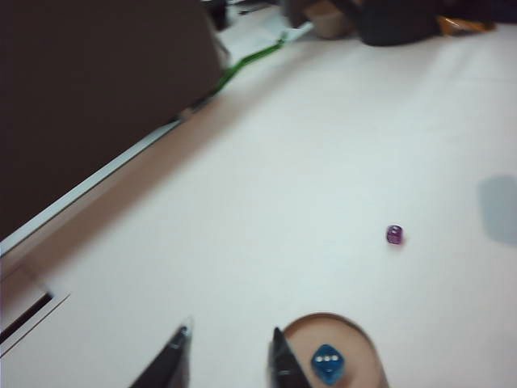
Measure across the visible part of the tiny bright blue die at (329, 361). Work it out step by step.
Physical size: about 1.4 cm
Endpoints: (315, 373), (340, 353)
Size in the image = sqrt((340 - 315)^2 + (373 - 353)^2) = 32 px
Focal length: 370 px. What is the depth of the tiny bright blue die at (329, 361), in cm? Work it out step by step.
Depth = focal length * physical size / size in the image = 370 * 1.4 / 32 = 16.2 cm
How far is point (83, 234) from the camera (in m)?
0.449
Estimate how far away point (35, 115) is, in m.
0.429
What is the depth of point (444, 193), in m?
0.351
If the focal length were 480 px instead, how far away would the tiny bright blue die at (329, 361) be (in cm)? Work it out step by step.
Depth = focal length * physical size / size in the image = 480 * 1.4 / 32 = 21.0 cm
